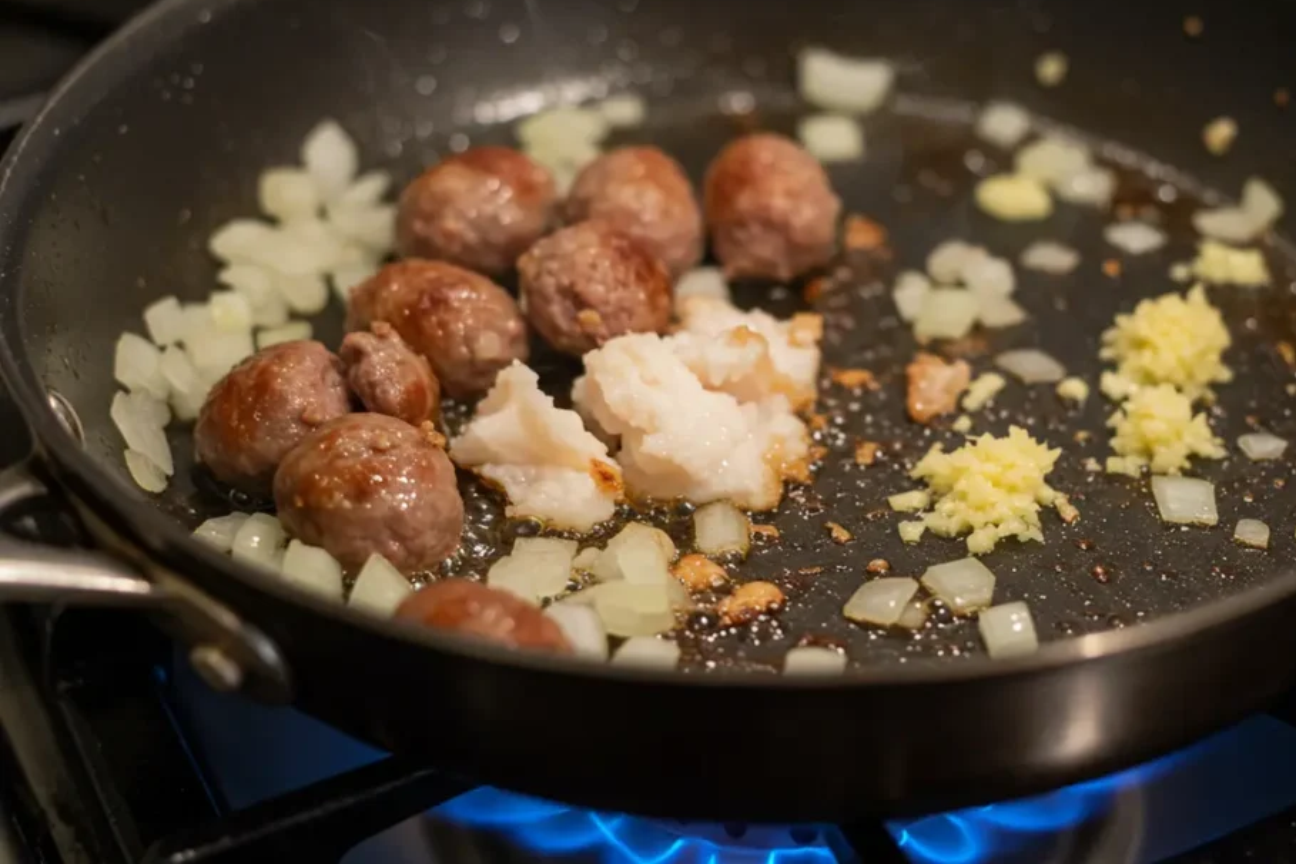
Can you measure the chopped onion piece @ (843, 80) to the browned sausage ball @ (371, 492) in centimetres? 20.0cm.
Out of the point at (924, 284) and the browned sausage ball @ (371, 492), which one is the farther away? The point at (924, 284).
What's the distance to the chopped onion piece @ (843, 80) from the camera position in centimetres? 58.1cm.
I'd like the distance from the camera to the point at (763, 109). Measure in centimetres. 58.3cm.
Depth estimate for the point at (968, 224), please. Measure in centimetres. 54.5cm.
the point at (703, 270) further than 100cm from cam No.
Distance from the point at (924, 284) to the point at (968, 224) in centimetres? 2.9cm.
